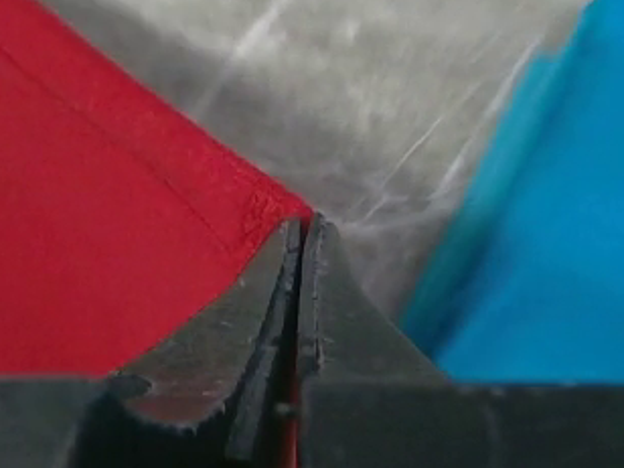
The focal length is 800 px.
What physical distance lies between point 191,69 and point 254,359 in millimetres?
311

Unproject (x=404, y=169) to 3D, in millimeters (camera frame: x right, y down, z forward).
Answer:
(44, -32, 383)

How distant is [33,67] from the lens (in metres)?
0.336

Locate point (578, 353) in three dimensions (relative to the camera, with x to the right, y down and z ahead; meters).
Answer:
(0.115, 0.051, 0.349)

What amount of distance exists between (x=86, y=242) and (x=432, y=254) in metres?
0.160

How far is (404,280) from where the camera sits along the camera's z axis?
389mm

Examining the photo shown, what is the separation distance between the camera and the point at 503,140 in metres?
0.367

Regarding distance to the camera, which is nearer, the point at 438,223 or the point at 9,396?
the point at 9,396

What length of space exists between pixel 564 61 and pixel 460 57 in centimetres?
5.0

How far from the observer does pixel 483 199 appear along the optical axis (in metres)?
0.361

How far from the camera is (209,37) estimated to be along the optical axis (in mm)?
377

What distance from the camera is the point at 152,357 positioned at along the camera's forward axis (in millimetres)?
88

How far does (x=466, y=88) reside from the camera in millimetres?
377

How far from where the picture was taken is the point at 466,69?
376 millimetres

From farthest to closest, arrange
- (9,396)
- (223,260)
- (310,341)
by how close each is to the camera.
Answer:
(223,260)
(310,341)
(9,396)

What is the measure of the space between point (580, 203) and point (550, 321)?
52 mm

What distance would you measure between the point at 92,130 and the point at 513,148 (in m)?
0.185

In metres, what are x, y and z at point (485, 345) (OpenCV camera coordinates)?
(0.074, 0.047, 0.347)

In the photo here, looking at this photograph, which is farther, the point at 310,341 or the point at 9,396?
the point at 310,341

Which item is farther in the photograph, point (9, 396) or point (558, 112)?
point (558, 112)

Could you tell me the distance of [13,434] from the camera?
3.4 cm

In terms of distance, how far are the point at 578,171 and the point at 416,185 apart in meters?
0.078

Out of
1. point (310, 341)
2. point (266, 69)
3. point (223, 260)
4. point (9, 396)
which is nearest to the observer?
point (9, 396)
